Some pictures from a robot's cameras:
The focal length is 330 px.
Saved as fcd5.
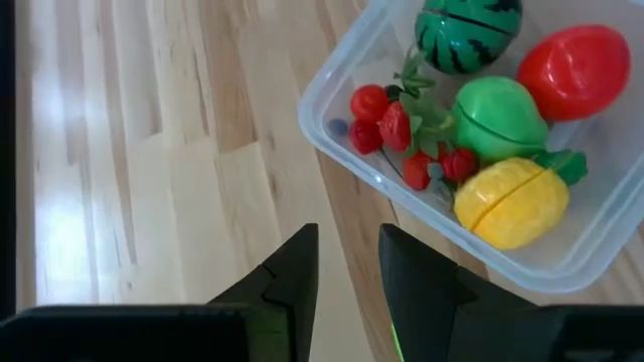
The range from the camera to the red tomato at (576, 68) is 17.5 centimetres.
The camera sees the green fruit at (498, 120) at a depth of 18.4 centimetres.
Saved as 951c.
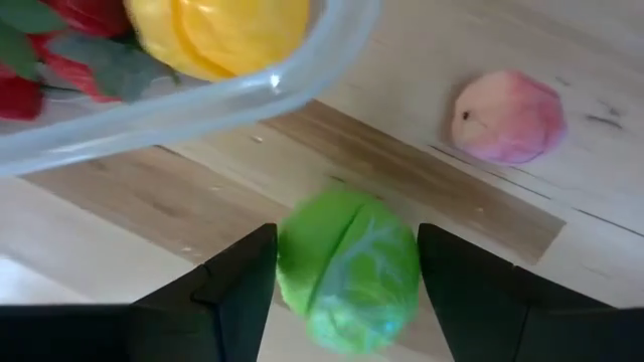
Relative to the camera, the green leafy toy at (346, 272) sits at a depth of 8.6 centimetres.
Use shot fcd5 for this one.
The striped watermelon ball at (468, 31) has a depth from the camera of 18.7 centimetres.
